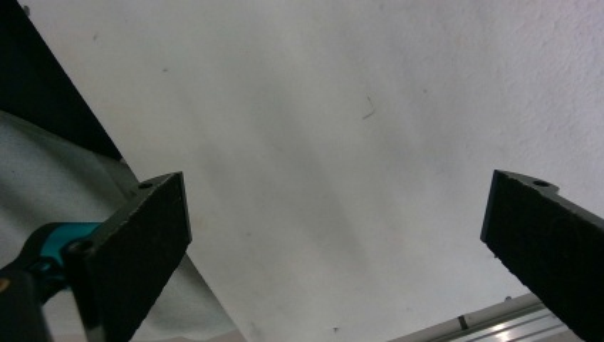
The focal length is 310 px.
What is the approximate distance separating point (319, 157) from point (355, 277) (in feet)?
0.193

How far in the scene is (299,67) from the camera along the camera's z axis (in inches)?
4.67

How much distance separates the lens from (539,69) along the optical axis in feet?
0.380

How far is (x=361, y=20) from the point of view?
11.4cm

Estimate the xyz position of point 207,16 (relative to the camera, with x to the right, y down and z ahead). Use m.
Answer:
(-0.035, -0.058, 0.115)

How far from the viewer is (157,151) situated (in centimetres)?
12.9

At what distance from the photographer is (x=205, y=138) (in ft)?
0.418

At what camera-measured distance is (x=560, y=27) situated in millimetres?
112

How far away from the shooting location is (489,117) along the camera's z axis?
12.1 centimetres

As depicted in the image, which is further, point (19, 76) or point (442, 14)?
point (19, 76)

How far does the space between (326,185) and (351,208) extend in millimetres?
15

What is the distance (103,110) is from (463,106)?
144mm

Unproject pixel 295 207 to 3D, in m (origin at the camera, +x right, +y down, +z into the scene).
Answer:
(-0.003, 0.016, 0.134)

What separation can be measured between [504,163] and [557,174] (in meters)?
0.022

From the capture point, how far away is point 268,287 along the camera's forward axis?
145mm

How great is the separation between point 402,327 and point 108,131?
0.522ft

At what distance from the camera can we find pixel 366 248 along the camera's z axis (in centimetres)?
13.8

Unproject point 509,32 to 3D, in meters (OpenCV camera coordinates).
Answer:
(0.076, -0.051, 0.113)

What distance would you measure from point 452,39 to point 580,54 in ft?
0.157

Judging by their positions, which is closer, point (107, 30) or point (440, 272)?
point (107, 30)
